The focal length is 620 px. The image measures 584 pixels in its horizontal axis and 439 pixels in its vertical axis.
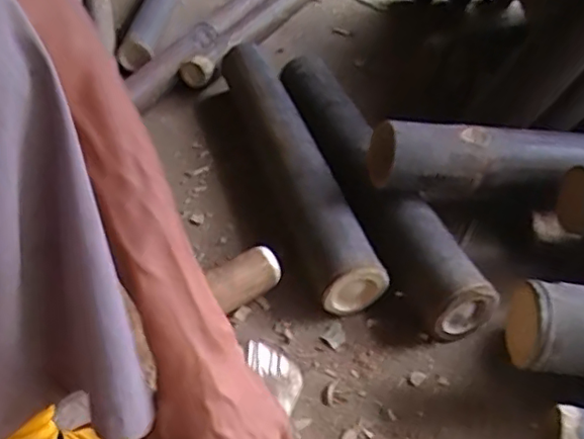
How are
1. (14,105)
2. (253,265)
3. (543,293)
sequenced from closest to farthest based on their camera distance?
(14,105)
(543,293)
(253,265)

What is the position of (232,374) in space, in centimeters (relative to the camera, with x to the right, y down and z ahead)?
(-3.6, 9.4, 37.5)

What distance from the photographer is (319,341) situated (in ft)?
2.19

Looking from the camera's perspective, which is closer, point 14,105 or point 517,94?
point 14,105

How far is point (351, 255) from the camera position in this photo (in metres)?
0.66

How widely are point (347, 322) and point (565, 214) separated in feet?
0.89

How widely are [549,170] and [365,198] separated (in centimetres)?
20.5

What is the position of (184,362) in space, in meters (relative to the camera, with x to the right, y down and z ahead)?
(-0.062, 0.082, 0.355)

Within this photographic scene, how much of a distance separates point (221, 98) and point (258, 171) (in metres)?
0.21

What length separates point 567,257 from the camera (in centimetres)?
70.1

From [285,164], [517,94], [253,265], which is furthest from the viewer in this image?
[517,94]

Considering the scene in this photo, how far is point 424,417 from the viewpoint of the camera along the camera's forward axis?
0.60 meters

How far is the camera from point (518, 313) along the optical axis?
551 mm

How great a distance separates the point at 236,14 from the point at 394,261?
0.68m

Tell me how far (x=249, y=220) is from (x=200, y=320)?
0.43 m

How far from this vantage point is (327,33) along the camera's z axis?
1.22 meters

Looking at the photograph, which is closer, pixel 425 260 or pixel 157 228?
pixel 157 228

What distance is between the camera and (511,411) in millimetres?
600

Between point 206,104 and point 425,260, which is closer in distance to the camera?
point 425,260

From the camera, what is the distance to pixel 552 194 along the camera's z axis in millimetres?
682

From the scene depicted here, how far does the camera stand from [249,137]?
2.882 ft

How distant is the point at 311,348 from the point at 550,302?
0.819 ft

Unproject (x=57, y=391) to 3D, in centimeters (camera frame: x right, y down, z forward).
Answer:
(-15.0, 11.0, 39.2)
